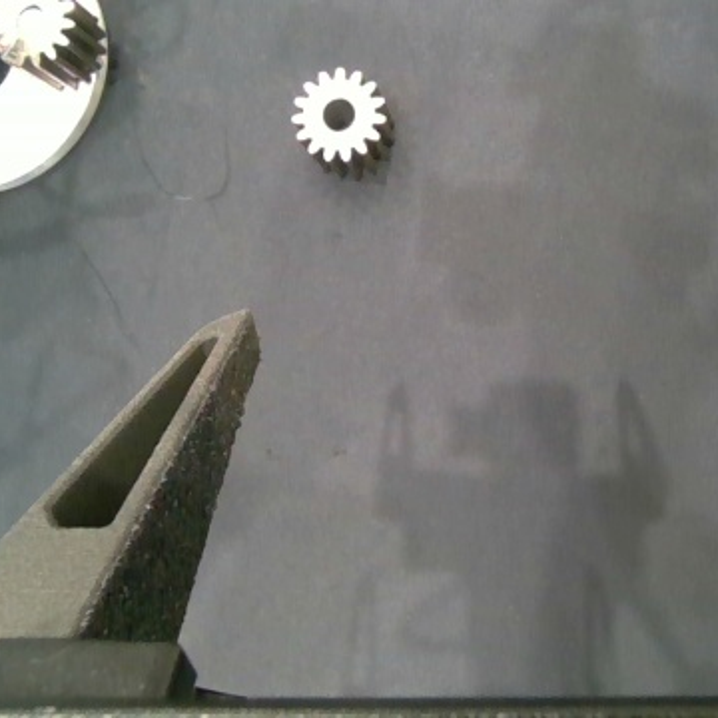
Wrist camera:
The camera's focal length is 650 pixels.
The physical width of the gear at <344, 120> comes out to 4.4 centimetres.
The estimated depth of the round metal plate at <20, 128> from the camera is 31.6 centimetres.
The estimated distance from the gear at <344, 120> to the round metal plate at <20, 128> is 16.4 centimetres.
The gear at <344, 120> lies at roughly 29.6 centimetres from the camera.
